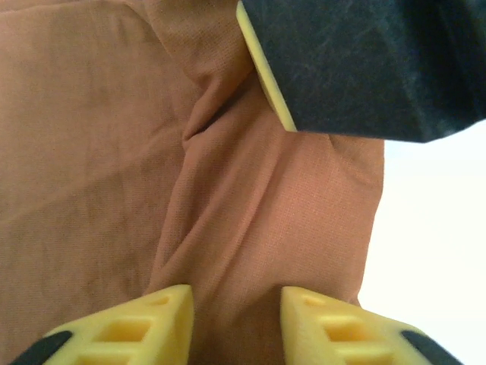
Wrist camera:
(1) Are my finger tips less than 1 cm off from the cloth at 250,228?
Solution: no
